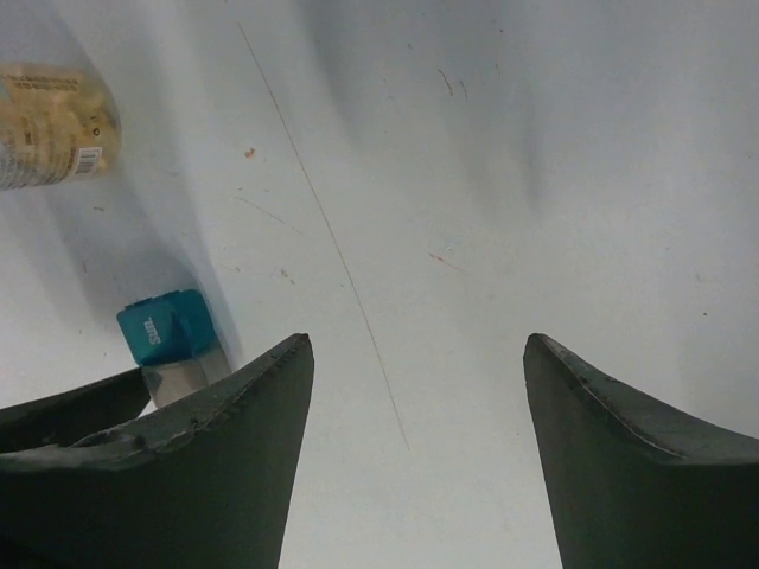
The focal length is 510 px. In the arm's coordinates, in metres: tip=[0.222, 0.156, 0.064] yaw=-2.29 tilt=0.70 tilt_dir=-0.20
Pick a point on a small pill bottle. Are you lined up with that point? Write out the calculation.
Small pill bottle: pixel (14, 125)
Spot straight below the gripper: (472, 295)
Error right in the image ~ -0.164 m
Error up in the image ~ 0.063 m
Image right, in the arm's axes = (cos(yaw), sin(yaw)) = (cos(-2.29), sin(-2.29)) = (-0.659, -0.752)
Image up, in the arm's axes = (-sin(yaw), cos(yaw)) = (0.752, -0.659)
Move = error right * image right + error up * image up = -0.164 * (-0.659, -0.752) + 0.063 * (0.752, -0.659) = (0.155, 0.082) m
Target = tip + move = (0.222, 0.156) + (0.155, 0.082) = (0.377, 0.238) m
Length of the move = sqrt(0.155**2 + 0.082**2) = 0.175 m
Lined up (within 0.02 m)? 0.175 >= 0.02, so no
